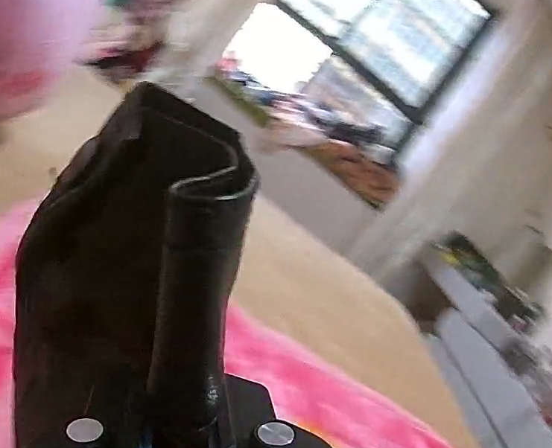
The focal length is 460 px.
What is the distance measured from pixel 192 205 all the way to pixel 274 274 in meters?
0.99

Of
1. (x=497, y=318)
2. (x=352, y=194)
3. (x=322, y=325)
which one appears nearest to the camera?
(x=322, y=325)

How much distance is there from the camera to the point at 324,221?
3.00 meters

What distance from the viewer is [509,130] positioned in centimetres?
279.6

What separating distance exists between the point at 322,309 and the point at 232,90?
2017mm

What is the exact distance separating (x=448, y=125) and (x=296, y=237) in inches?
86.03

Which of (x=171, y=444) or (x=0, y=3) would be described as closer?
(x=171, y=444)

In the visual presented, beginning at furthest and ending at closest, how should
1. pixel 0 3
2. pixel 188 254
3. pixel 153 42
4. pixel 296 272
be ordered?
pixel 153 42 → pixel 296 272 → pixel 0 3 → pixel 188 254

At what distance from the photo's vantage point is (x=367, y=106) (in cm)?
347.2

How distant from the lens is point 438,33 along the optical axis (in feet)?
10.92

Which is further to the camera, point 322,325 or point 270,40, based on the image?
point 270,40

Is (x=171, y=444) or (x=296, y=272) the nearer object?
(x=171, y=444)

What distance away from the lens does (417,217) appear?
2.89m

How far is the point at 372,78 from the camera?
11.039 ft

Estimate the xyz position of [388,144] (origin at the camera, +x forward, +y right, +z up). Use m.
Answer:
(2.975, 0.761, 0.520)

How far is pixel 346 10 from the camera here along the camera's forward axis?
3.25 meters

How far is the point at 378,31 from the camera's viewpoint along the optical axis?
10.884 ft

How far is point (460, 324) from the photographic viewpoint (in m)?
2.48

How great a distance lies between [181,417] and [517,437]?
81.74 inches

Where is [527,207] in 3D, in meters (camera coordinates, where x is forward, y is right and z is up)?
(2.984, 1.852, 0.128)

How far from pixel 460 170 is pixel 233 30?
165.5cm

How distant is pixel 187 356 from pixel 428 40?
12.502ft

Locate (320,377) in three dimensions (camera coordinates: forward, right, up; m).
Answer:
(0.742, 0.082, -0.255)
